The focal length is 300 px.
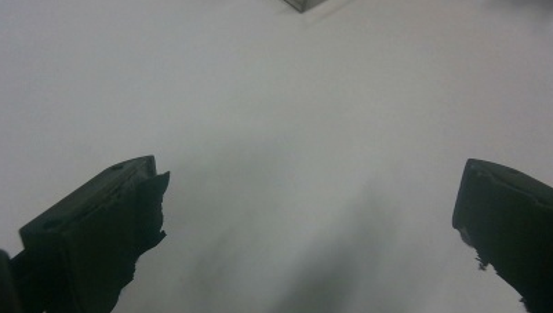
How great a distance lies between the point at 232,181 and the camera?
0.458ft

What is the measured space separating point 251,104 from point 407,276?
0.113 m

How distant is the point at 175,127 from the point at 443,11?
237mm

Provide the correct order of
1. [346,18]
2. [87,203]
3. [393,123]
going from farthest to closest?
[346,18] > [393,123] > [87,203]

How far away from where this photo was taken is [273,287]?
0.388 feet

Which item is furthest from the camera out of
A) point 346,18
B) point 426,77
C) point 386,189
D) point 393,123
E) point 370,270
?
point 346,18

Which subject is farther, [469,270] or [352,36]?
[352,36]

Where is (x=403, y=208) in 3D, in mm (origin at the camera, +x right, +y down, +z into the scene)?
(62, 26, 145)

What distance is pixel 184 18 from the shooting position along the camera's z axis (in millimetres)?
195

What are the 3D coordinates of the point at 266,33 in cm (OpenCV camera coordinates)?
(-0.6, -8.1, 19.8)

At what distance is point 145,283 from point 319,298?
0.067 metres

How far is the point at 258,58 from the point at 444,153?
0.401ft

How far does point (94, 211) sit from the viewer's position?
0.061m

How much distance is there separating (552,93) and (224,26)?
0.770 ft

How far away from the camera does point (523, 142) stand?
18.1 cm

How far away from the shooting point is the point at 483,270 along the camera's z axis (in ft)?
0.441

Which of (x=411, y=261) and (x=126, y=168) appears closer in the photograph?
(x=126, y=168)

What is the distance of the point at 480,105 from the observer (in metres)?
0.193

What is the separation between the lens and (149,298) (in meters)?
0.110

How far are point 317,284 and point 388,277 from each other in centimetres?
3.1

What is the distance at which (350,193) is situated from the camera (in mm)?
145

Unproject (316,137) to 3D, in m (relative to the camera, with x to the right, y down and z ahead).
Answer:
(0.021, -0.010, 0.160)

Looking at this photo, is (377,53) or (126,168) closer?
(126,168)
